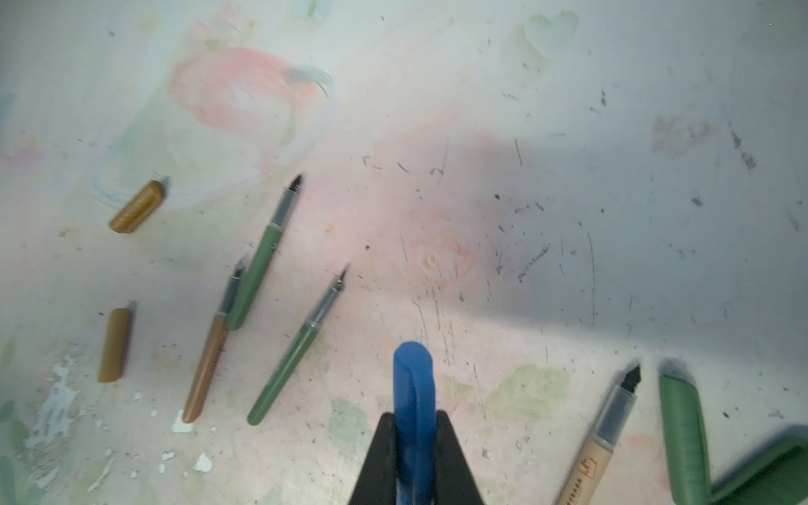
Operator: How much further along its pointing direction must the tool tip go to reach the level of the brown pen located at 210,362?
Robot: 3.8 inches
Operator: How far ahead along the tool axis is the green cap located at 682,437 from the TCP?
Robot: 1.1 inches
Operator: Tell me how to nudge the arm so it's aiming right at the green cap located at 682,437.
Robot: right by 5.3 inches, down by 1.9 inches
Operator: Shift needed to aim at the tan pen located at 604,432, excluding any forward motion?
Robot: right by 4.1 inches, down by 2.1 inches
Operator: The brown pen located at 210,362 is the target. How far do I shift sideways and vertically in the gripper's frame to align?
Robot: left by 6.0 inches, down by 2.9 inches
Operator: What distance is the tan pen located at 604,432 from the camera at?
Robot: 5.9 inches
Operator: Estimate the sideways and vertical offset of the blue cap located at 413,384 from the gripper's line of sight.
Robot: right by 0.0 inches, up by 0.8 inches
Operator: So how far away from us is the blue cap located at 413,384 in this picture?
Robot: 3.3 inches
